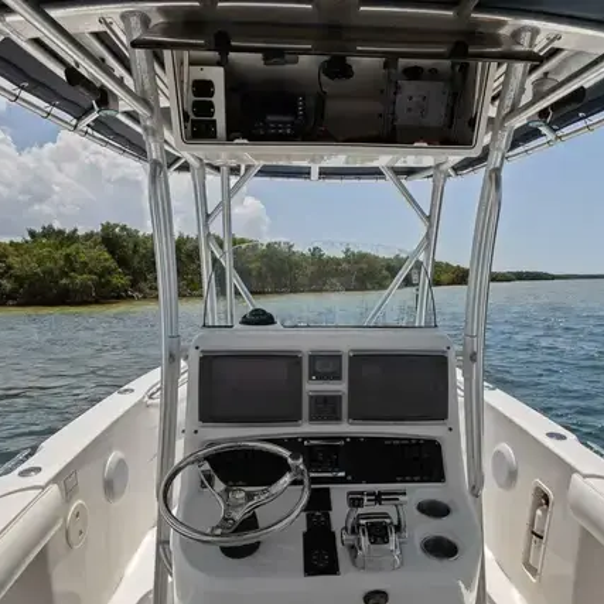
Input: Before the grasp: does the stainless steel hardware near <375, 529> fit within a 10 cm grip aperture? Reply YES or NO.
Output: NO
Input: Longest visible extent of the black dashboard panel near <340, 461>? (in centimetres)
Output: 70.9 cm
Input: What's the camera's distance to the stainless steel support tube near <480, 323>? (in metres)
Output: 1.826 m
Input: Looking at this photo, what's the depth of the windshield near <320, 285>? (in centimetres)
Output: 226.7 cm
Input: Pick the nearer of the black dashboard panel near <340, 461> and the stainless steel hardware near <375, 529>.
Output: The stainless steel hardware
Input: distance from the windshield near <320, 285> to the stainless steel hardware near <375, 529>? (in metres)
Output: 0.982 m
